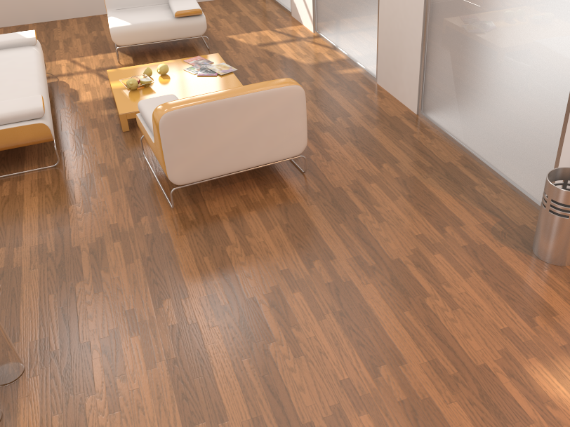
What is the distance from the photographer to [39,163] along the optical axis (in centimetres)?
443

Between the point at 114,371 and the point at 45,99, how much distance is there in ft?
8.45

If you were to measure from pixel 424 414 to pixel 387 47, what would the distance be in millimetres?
3322

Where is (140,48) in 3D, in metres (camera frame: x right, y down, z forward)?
(-1.48, -1.69, 6.39)

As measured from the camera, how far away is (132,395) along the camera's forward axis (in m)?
2.65

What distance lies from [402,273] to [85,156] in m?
2.49

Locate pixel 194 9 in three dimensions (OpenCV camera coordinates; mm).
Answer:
(-867, -1967, 5989)

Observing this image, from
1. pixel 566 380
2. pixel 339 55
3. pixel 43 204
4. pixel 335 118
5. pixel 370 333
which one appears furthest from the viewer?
pixel 339 55

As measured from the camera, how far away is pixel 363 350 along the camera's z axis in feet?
9.12

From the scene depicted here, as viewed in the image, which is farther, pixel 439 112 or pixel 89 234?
pixel 439 112

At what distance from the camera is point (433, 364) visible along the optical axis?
2688mm

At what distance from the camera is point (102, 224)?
3742mm

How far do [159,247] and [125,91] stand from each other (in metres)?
2.03

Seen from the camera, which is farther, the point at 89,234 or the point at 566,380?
the point at 89,234

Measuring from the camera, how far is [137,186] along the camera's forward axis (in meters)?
4.08

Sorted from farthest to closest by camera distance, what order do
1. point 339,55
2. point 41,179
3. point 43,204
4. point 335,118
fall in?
point 339,55 > point 335,118 > point 41,179 > point 43,204

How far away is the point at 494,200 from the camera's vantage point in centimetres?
372

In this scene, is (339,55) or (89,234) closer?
(89,234)

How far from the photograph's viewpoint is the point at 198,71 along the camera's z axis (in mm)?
5330

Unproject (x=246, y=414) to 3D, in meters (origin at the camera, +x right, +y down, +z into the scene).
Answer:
(-0.16, 0.81, 2.54)

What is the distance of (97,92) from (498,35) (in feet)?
11.3

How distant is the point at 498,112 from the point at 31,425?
3.03 m

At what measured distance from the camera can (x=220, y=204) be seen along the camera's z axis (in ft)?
12.6
